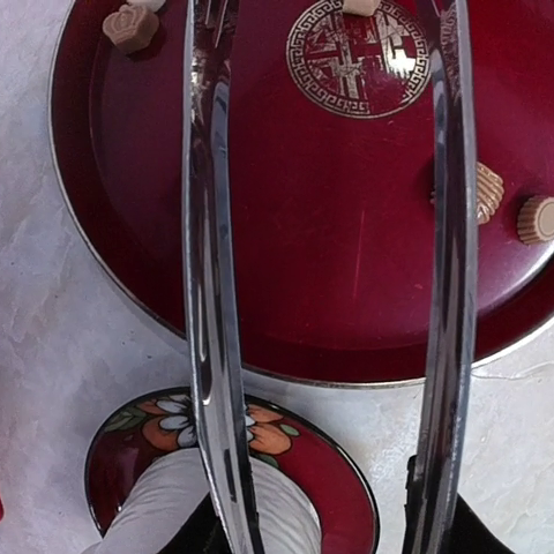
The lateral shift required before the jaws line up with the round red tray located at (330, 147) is 0.2 cm right.
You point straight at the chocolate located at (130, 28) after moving 9.5 cm left and 12.7 cm up.
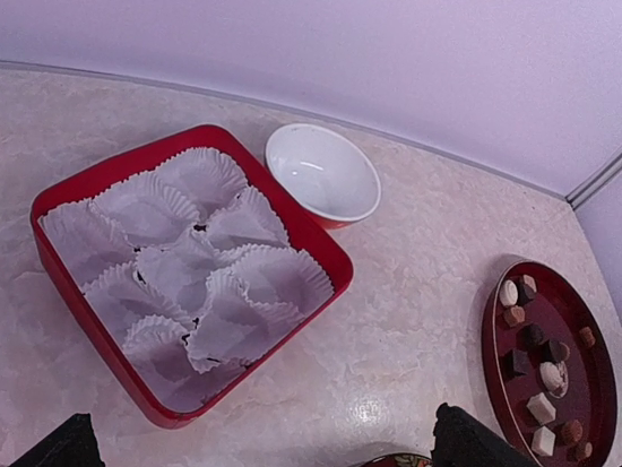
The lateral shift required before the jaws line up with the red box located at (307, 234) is 3.8 cm right.
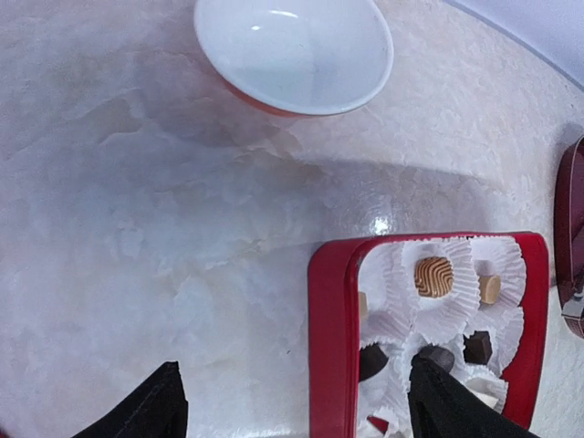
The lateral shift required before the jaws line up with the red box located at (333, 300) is 2.0 cm right.
